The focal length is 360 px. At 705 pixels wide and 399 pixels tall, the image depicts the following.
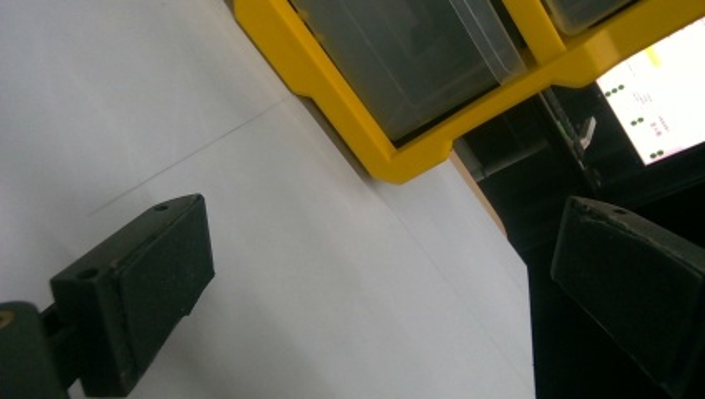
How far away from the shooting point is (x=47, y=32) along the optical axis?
11.6cm

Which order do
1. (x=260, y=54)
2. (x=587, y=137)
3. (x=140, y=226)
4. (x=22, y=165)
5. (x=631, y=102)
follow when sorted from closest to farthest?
(x=140, y=226), (x=22, y=165), (x=260, y=54), (x=631, y=102), (x=587, y=137)

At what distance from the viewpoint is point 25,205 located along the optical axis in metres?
0.09

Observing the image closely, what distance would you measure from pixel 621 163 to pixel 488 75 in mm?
1457

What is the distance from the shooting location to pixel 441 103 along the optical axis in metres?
0.19

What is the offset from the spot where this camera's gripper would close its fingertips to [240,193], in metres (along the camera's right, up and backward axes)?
(-0.054, 0.009, -0.034)

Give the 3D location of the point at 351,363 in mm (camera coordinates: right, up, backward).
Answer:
(0, -69, -152)

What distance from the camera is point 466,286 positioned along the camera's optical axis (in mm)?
264

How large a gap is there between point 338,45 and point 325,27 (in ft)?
0.04

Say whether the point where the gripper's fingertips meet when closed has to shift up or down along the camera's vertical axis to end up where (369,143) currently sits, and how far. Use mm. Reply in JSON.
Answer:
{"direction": "up", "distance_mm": 37}

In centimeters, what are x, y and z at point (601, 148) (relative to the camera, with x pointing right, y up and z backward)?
(92.5, 18.7, -133.1)

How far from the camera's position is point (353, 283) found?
175 mm

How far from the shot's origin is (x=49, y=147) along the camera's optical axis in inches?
4.03

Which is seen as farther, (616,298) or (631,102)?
(631,102)

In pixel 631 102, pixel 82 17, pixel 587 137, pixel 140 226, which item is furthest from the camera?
pixel 587 137

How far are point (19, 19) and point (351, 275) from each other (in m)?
0.15

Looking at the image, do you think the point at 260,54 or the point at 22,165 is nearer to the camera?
the point at 22,165

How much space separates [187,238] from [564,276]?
0.09 m

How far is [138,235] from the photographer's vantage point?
0.201 feet

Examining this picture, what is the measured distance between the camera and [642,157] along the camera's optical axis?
4.062ft

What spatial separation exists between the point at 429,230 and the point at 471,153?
4.402 feet

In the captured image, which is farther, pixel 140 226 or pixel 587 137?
pixel 587 137

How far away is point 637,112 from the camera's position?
47.79 inches

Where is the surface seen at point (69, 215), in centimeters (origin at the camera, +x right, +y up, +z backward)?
(-7.8, -0.4, -9.9)

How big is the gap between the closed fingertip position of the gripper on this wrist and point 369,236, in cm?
9.1

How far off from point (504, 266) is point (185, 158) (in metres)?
0.31

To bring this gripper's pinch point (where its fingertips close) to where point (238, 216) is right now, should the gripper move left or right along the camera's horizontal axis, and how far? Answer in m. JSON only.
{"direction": "left", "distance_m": 0.053}
